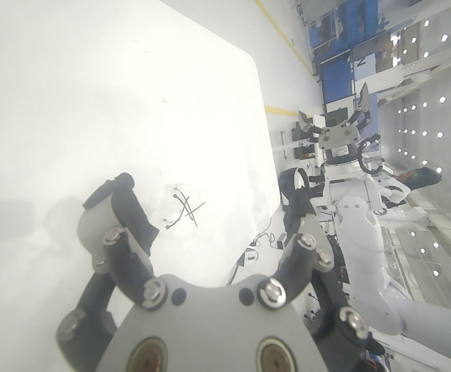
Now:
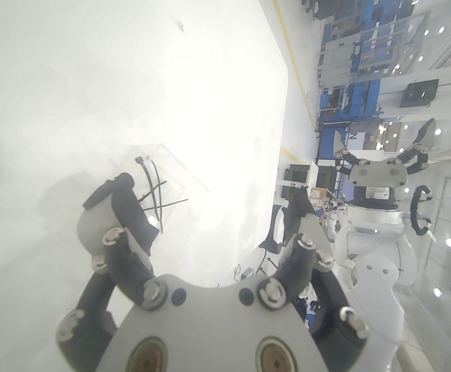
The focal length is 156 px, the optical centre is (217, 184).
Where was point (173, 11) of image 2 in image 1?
[155, 95]
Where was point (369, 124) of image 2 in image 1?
[377, 40]
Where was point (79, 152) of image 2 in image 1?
[144, 201]
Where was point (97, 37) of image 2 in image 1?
[130, 142]
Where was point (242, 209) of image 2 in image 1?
[248, 192]
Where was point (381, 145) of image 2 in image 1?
[398, 58]
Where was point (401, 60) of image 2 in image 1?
out of view
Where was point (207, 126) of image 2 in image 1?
[200, 149]
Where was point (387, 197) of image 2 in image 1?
[347, 152]
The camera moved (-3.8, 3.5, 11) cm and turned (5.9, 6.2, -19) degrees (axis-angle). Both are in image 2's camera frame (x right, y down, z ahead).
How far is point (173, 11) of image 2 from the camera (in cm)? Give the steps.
In image 1: (155, 95)
Lens distortion: small
With the camera's turn undone = (155, 95) rotated by (-5.9, -6.2, 19) degrees = (169, 95)
Parallax in y = 95 − 11 = 84 px
Pixels from centre = 95 − 184 = -89 px
Depth = (focal length × move down − pixels from centre × move ahead) ÷ parallax = (156 × 3.5 − (-89) × 11) ÷ 84 = (546 − (-979)) ÷ 84 = 1525 ÷ 84 = 18.2 cm
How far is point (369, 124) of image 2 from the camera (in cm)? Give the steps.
In image 1: (377, 40)
Lens distortion: small
With the camera's turn undone = (377, 40) rotated by (-5.9, -6.2, 19) degrees = (366, 125)
Parallax in x = 366 − 369 = -3 px, too small to triangulate
Depth by eye ≈ 461.0 cm
